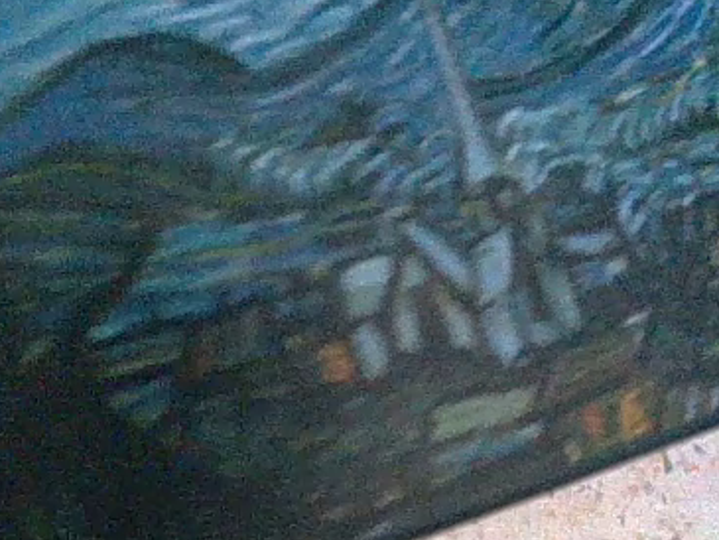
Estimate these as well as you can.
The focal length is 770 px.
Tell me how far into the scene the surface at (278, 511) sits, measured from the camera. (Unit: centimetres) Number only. 4.8
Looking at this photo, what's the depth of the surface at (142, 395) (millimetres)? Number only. 47
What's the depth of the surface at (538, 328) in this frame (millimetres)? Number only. 57
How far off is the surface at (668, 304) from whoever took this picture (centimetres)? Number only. 6.1
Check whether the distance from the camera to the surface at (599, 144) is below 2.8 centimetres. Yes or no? No
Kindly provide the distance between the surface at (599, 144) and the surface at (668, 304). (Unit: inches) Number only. 0.5
